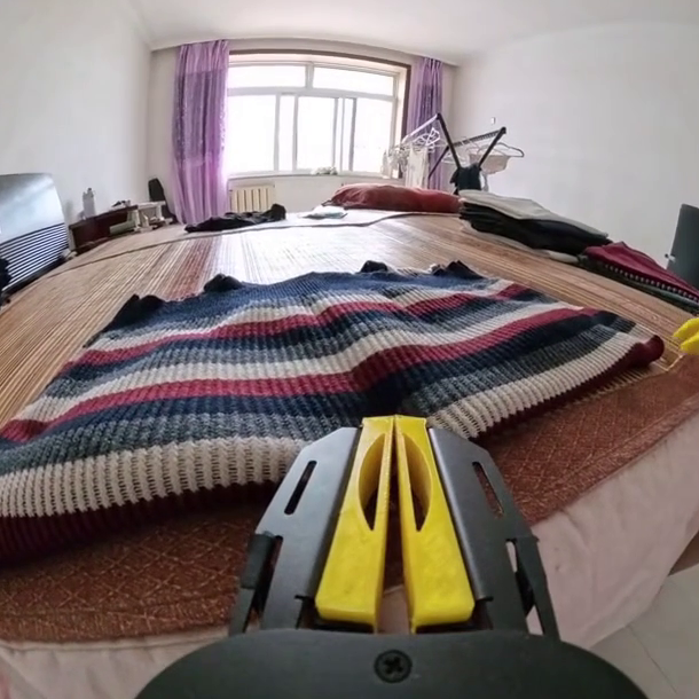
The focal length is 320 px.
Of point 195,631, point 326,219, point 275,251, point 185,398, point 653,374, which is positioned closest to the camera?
point 195,631

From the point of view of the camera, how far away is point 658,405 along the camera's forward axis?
0.267m

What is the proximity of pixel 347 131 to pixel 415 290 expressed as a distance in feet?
19.115

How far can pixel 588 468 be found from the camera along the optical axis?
0.199 meters

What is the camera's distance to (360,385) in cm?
26.7

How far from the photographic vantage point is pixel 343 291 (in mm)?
418

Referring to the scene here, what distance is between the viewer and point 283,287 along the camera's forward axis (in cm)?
45.6

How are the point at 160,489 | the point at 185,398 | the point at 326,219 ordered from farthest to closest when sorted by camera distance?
the point at 326,219 > the point at 185,398 > the point at 160,489

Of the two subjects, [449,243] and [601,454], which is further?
[449,243]

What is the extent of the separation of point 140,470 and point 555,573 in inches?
10.06

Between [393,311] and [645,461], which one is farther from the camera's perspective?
[393,311]

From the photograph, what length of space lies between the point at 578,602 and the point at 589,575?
0.072ft

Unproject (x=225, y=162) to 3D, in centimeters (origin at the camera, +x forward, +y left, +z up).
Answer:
(436.1, 187.3, 284.7)

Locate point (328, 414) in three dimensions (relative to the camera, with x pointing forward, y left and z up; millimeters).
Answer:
(231, 16, -46)

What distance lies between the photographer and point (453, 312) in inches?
15.82

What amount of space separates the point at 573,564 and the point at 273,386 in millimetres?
251

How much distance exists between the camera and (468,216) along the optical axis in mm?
1144

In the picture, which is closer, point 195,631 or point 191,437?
point 195,631

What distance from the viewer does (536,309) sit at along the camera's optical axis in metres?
0.402

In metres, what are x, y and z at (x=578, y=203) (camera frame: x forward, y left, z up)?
(3.020, -2.525, 1.840)

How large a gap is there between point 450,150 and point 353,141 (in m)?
2.384

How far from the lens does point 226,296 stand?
17.77 inches

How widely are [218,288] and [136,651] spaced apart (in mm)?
476
